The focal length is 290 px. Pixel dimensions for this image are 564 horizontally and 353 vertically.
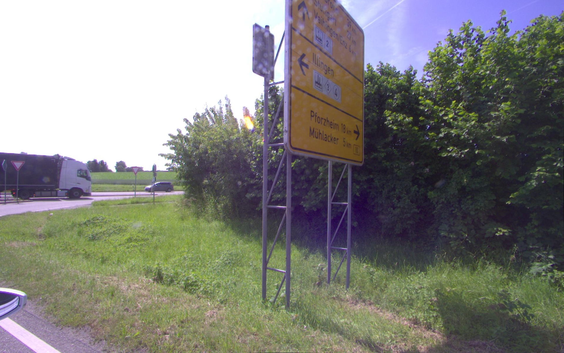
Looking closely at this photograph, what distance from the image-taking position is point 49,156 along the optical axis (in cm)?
2703

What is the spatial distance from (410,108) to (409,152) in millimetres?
1104

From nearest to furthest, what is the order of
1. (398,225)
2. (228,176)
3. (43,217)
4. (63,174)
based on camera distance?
(398,225)
(228,176)
(43,217)
(63,174)

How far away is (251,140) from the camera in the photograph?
10.0 m

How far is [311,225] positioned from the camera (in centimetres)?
905

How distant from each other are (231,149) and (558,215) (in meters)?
9.09

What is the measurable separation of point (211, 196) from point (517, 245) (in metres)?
9.62

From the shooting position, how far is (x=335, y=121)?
15.4ft

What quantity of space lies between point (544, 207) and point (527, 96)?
7.16ft

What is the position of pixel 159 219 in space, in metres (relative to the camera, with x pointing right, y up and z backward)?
(-5.03, -1.50, -11.84)

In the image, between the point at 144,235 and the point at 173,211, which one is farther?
the point at 173,211

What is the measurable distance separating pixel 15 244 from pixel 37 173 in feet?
71.8

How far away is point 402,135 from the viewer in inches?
274

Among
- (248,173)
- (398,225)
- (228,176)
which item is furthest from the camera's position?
(228,176)

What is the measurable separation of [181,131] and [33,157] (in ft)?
68.3

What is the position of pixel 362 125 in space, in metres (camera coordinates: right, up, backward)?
(1.57, 1.06, -5.67)

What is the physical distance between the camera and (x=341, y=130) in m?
4.89

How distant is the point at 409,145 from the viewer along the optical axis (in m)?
7.21

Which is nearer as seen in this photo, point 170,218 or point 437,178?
point 437,178

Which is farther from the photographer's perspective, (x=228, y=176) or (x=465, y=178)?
(x=228, y=176)

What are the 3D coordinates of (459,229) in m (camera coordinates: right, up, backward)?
(3.77, -0.97, -6.14)

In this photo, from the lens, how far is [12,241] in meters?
7.60

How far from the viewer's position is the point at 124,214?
13.9 metres
